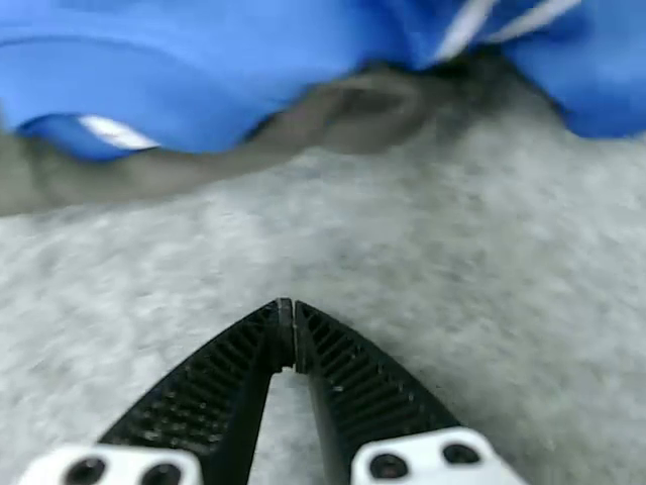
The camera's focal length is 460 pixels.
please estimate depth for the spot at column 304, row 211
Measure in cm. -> 15.7
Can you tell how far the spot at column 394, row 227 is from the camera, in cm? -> 15.3
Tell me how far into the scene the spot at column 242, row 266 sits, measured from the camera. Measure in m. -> 0.157
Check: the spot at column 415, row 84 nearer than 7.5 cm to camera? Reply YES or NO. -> NO
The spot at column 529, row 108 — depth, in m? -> 0.153
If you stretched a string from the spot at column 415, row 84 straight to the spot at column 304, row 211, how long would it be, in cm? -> 5.4
